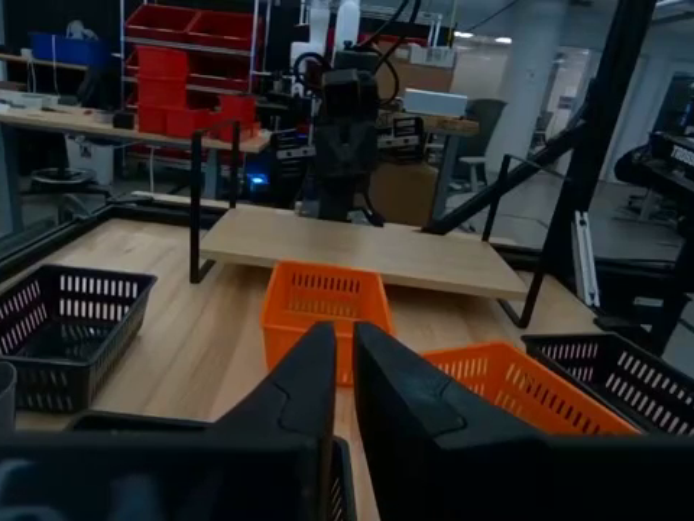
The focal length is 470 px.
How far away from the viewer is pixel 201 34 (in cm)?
415.1

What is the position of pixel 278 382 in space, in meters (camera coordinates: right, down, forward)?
(-0.011, 0.019, 0.073)

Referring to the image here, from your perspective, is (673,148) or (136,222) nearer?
(136,222)

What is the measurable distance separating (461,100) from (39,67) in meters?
3.94

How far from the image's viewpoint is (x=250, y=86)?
394.4cm

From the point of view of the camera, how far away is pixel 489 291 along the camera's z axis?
56.7 cm

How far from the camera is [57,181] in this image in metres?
3.52

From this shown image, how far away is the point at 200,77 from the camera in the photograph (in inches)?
158.23

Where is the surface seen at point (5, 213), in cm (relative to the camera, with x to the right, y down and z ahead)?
(-217.0, -29.9, 278.0)

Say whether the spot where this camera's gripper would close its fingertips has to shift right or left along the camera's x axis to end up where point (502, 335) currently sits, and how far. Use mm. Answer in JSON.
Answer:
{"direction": "right", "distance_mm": 177}

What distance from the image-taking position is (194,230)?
0.54m

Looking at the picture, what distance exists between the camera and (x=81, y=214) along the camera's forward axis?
670 millimetres

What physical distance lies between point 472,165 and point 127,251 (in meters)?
3.42

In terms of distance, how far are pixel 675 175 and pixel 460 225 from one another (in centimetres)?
35.4

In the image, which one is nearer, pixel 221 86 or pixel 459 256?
pixel 459 256

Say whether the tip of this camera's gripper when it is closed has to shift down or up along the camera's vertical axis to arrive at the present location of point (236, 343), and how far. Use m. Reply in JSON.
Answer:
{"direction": "down", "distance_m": 0.060}

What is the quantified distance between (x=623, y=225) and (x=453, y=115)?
9.759ft

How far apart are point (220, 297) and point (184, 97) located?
80.93 inches

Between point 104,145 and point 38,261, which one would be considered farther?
point 104,145

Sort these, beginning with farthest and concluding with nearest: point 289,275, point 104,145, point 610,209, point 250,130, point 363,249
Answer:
point 610,209, point 104,145, point 250,130, point 363,249, point 289,275

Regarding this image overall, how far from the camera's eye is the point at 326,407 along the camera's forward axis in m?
0.07

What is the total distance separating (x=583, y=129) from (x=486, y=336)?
0.38 m

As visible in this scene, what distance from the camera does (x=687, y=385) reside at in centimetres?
40.9

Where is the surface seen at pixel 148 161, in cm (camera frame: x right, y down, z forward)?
(-172.0, -85.5, 391.4)

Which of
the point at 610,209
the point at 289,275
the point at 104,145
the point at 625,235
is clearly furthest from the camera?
the point at 610,209

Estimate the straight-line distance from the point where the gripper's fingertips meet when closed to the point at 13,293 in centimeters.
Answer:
39.3

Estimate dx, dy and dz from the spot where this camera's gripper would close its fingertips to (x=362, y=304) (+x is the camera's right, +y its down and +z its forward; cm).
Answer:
(1.5, 3.0, 42.4)
